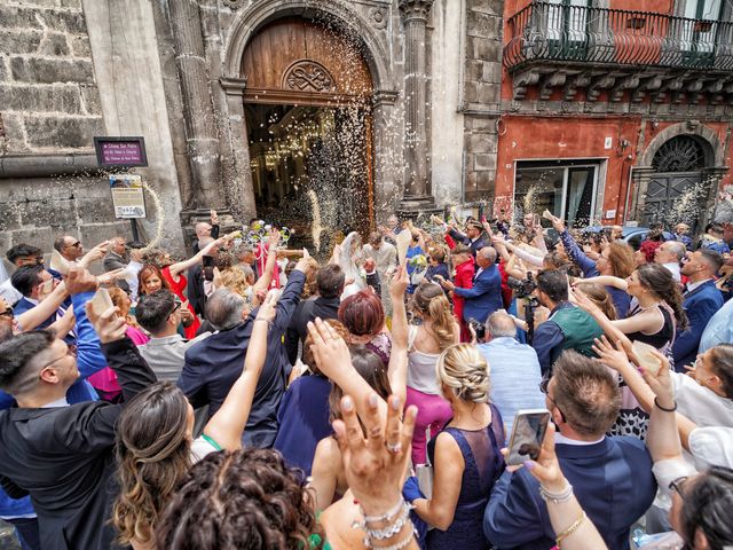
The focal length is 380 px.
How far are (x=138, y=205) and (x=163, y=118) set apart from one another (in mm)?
1618

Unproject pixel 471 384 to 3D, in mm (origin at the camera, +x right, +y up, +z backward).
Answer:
(412, -430, -1476)

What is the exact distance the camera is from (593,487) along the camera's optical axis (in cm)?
124

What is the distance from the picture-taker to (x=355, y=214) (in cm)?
870

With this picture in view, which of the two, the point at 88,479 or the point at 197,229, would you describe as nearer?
the point at 88,479

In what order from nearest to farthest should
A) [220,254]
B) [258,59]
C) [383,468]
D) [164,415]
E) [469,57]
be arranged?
[383,468] → [164,415] → [220,254] → [258,59] → [469,57]

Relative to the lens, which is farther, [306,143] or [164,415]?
[306,143]

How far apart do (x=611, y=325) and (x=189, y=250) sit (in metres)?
6.33

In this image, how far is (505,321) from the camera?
7.79 ft

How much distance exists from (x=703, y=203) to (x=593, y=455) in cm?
1397

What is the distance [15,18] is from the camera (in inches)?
201

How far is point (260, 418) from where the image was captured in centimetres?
212

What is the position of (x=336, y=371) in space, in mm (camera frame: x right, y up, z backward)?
(-96, -306, -1186)

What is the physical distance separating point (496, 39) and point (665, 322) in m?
8.28

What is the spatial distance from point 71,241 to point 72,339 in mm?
1811

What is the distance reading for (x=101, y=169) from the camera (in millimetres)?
5812

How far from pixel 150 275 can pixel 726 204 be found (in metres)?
14.5

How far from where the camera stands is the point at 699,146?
1109 cm

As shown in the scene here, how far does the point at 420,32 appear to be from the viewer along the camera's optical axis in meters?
7.43

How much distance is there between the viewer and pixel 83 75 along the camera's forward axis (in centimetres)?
557

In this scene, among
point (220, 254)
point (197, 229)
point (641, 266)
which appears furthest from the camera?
point (197, 229)

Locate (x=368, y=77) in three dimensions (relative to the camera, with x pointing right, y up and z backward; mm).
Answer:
(36, 4098, -7781)

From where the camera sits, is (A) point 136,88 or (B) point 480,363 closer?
(B) point 480,363
